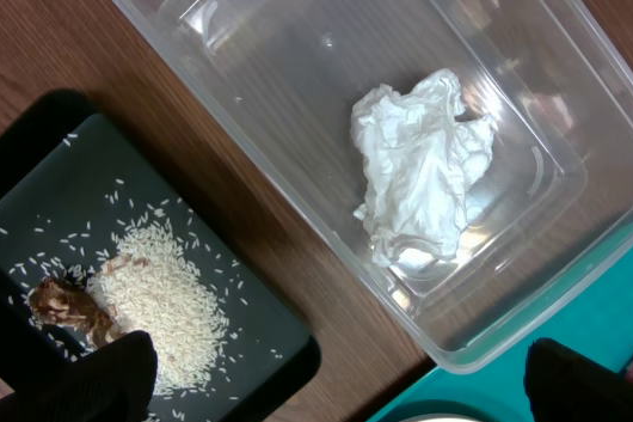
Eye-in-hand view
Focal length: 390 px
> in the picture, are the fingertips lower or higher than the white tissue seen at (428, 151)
Lower
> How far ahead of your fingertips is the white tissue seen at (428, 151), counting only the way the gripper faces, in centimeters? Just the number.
18.2
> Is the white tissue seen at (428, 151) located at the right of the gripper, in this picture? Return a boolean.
True
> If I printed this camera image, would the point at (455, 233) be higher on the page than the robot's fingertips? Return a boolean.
True
